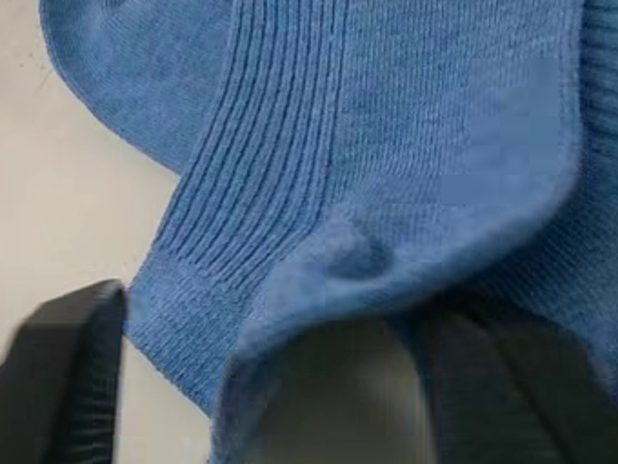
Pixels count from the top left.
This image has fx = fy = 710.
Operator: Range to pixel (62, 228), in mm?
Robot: 175mm
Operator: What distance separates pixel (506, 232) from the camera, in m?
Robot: 0.090m
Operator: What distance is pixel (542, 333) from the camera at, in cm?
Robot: 7.6cm
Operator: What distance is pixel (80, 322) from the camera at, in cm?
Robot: 7.6cm
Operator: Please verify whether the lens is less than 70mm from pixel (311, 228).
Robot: no
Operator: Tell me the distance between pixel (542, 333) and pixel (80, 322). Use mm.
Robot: 49mm
